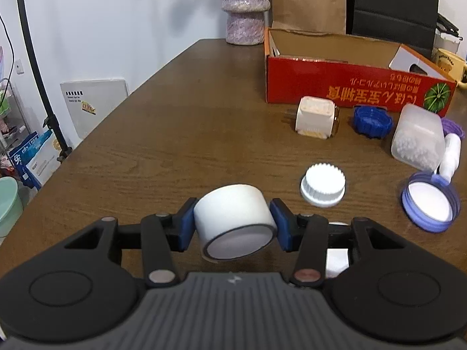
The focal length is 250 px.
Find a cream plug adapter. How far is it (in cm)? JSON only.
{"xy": [315, 119], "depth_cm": 27.2}
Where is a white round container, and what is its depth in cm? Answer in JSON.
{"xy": [230, 213], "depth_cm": 11.3}
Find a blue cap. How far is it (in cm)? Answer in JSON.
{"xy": [372, 122], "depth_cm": 27.7}
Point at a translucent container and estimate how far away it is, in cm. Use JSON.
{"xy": [417, 137], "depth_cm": 22.0}
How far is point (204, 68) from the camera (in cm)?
49.6
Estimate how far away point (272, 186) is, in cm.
22.6
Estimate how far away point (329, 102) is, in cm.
28.7
